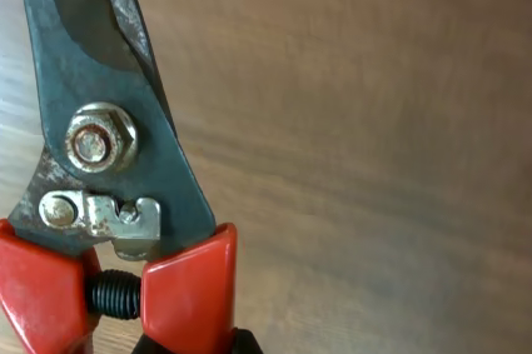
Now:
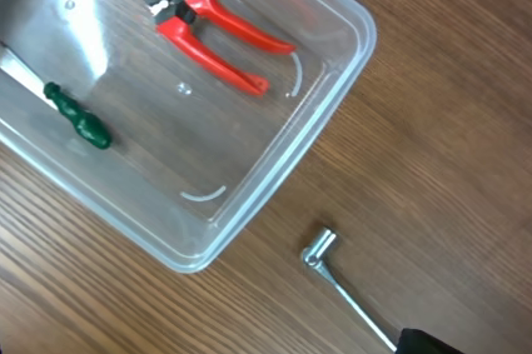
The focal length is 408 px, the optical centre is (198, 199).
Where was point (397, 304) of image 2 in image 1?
out of view
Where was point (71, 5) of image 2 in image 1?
out of view
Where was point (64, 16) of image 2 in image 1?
out of view
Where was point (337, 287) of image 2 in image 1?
out of view
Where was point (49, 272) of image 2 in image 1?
out of view
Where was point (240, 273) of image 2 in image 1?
out of view
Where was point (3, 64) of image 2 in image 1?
out of view
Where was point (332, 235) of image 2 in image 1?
out of view
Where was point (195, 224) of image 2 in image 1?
out of view
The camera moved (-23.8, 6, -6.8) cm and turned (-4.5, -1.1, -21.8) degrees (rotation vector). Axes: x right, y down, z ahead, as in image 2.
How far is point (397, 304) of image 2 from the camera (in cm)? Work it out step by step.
In image 1: out of view, so can't triangulate
Estimated depth ≈ 33.0 cm
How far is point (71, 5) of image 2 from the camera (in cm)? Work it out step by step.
In image 1: out of view, so can't triangulate
Estimated depth ≈ 33.7 cm
